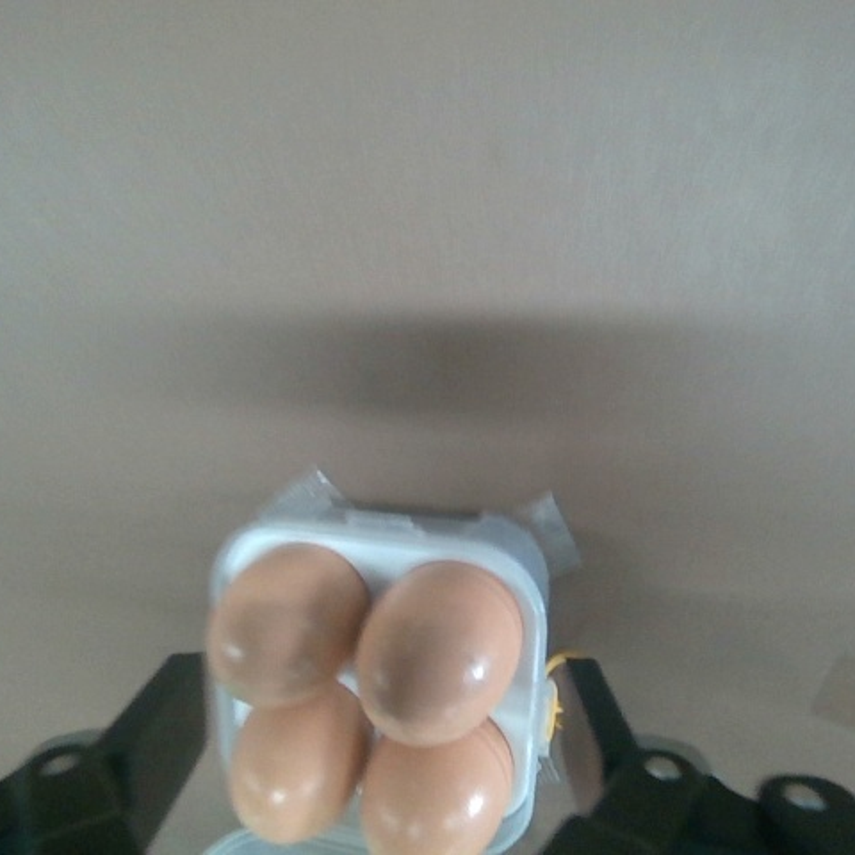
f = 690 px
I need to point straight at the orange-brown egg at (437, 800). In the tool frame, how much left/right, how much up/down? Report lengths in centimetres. In the end effector's frame, pointing the fingers straight at the orange-brown egg at (437, 800) calls for a shift of 1.1 centimetres to the right and 4.2 centimetres down.
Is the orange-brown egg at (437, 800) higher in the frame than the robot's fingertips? No.
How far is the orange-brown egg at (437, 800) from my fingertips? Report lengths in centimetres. The orange-brown egg at (437, 800) sits 4.7 centimetres from the gripper's fingertips.
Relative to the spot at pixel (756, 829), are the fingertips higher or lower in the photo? In the photo, the fingertips appear higher than the spot at pixel (756, 829).
